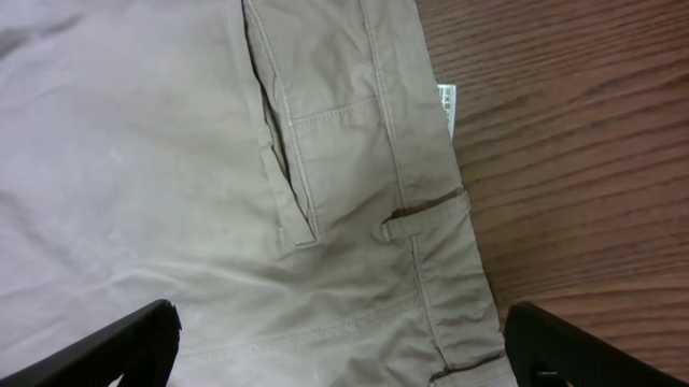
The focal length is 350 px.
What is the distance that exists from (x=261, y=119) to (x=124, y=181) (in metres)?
0.112

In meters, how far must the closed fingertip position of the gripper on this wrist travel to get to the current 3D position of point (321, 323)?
0.151

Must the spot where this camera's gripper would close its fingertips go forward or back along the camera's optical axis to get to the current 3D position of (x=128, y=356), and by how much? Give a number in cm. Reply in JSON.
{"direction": "back", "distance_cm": 2.1}

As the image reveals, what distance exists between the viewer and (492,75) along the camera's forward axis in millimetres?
200

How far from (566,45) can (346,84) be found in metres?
0.125

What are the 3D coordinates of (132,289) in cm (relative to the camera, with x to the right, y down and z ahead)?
(-15.5, 7.3, 25.7)

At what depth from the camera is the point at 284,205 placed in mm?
230

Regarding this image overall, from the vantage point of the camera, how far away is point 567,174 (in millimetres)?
200

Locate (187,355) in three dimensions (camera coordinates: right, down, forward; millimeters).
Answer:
(-113, 120, 255)

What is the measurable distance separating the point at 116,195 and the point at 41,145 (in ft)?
0.231

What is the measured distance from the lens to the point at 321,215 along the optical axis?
0.743 feet

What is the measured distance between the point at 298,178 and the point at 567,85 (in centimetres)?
16.6

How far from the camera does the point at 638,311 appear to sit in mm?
202

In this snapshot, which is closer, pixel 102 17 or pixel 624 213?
pixel 624 213

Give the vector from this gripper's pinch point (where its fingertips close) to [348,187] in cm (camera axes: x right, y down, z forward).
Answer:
(0.5, -3.8, 12.7)

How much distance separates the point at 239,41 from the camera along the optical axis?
222 mm

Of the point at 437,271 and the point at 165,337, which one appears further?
the point at 437,271

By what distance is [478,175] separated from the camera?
0.208m

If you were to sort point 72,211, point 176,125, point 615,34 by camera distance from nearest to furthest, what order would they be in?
1. point 615,34
2. point 176,125
3. point 72,211

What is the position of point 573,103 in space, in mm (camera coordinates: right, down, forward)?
(131, -50, 195)

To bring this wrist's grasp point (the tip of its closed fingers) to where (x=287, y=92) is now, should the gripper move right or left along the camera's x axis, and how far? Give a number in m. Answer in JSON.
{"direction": "left", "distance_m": 0.034}

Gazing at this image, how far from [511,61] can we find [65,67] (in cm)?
29.7

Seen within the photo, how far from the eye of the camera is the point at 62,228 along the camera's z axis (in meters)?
0.261

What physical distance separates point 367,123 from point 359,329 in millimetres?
135

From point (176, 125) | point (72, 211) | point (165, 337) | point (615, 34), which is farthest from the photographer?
point (72, 211)

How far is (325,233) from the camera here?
227 millimetres

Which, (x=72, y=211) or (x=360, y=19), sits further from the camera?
(x=72, y=211)
